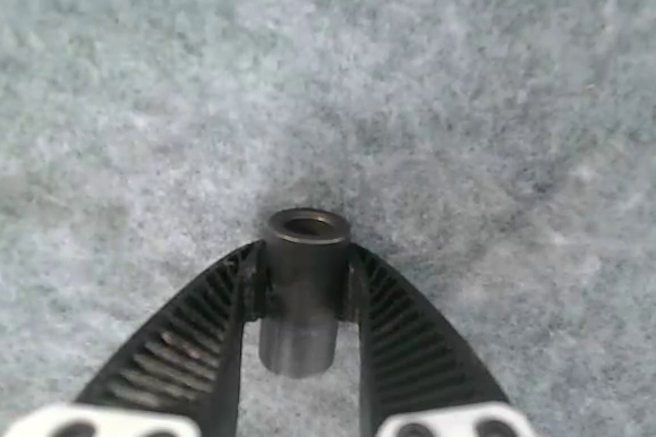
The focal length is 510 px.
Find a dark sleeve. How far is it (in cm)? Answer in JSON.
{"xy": [300, 310], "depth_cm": 11.0}
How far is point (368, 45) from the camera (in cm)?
10.6
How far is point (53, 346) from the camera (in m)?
0.129
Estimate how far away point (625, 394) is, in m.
0.136
